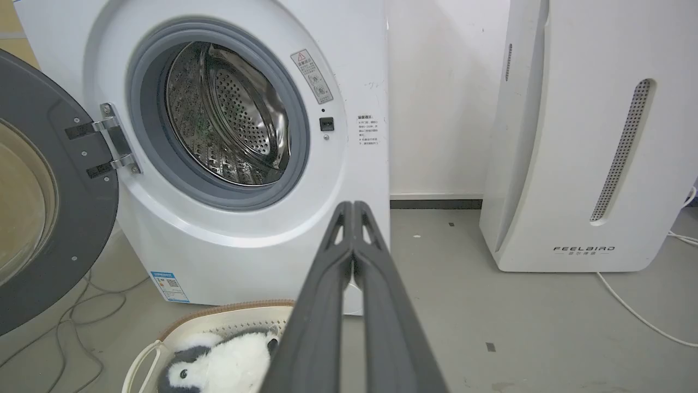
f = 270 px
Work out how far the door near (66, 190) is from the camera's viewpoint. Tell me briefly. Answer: The door near (66, 190) lies at roughly 42.9 centimetres from the camera.
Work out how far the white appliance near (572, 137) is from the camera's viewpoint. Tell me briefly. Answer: The white appliance near (572, 137) lies at roughly 50.9 centimetres from the camera.
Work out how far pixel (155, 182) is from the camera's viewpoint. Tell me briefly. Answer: Pixel (155, 182) lies at roughly 54.1 centimetres from the camera.
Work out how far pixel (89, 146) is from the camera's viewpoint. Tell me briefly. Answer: Pixel (89, 146) lies at roughly 45.1 centimetres from the camera.
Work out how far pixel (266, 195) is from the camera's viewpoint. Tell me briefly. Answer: Pixel (266, 195) lies at roughly 51.5 centimetres from the camera.
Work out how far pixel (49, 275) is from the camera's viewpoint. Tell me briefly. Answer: Pixel (49, 275) lies at roughly 43.1 centimetres from the camera.
